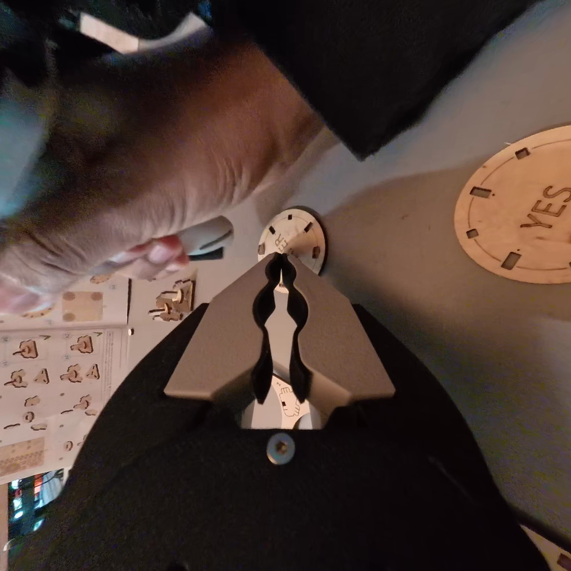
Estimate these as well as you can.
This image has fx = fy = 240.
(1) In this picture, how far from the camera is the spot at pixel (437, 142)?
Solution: About 10.5 centimetres from the camera.
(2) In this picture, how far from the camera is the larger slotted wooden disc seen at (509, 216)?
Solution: About 8.9 centimetres from the camera.
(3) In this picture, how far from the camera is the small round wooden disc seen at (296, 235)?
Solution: About 14.9 centimetres from the camera.
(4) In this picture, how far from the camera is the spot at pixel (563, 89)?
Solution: About 8.2 centimetres from the camera.
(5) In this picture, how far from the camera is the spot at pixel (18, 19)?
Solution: About 3.6 centimetres from the camera.
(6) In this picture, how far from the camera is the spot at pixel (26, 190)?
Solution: About 6.0 centimetres from the camera.
